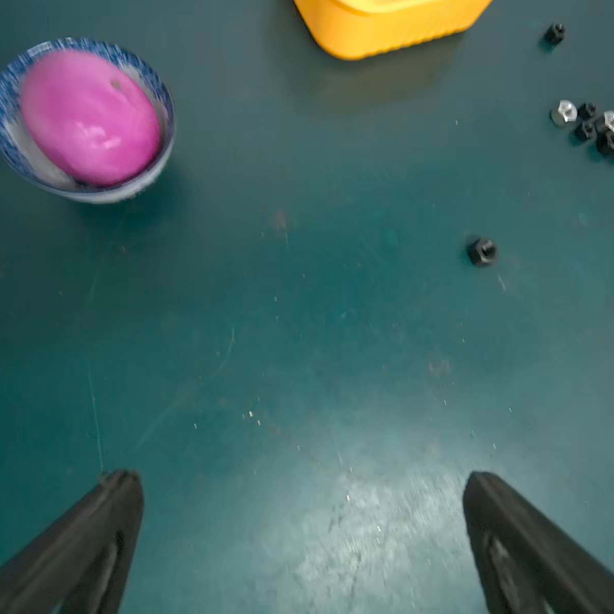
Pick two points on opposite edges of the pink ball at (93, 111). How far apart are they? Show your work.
Actual span: about 7.1 cm
Opposite edges: (48, 157), (128, 77)
Span in the image = sqrt((128 - 48)^2 + (157 - 77)^2) = 113 px
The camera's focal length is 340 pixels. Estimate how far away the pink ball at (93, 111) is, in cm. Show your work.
Distance from the camera = focal length * actual span / span in the image = 340 * 7.1 / 113 = 21.4 cm
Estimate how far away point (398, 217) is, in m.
0.331
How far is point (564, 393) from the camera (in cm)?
32.5
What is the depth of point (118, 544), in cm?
8.4
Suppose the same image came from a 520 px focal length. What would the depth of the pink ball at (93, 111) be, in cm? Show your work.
Distance from the camera = focal length * actual span / span in the image = 520 * 7.1 / 113 = 32.7 cm
